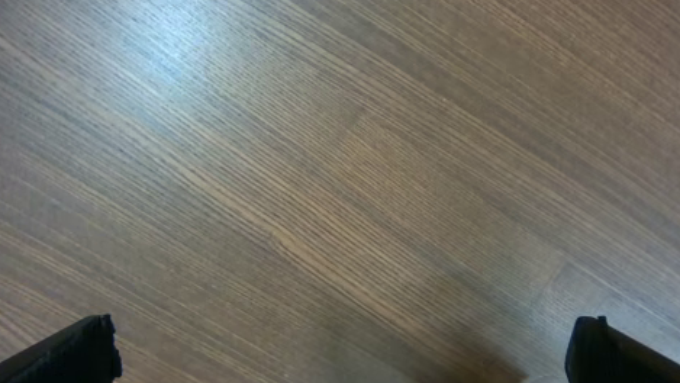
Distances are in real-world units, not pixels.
Between the point at (624, 231) and the point at (293, 63), how far is it? Tell me briefly.
=> Around 24.0 centimetres.
What depth would a depth sensor at the camera report for the point at (134, 119)? Tell me briefly.
=> It's roughly 27.7 centimetres from the lens.
From the point at (618, 90), how far is the point at (309, 126)? Tell me briefly.
=> 20.1 centimetres or so.
Give the depth of the point at (618, 90) relative to the camera. Tell me briefly.
=> That's 29.9 centimetres.
Estimate depth: the point at (624, 231). Tell me briefly.
=> That's 30.6 centimetres.
depth from camera for the point at (293, 63)
Tell me briefly.
=> Close to 28.2 centimetres.
Work out how far the point at (589, 215) is from the camera's viewpoint. Tell me briefly.
=> Depth: 30.3 centimetres.
Depth reading at the point at (176, 180)? Tell me briefly.
=> About 28.2 centimetres from the camera.
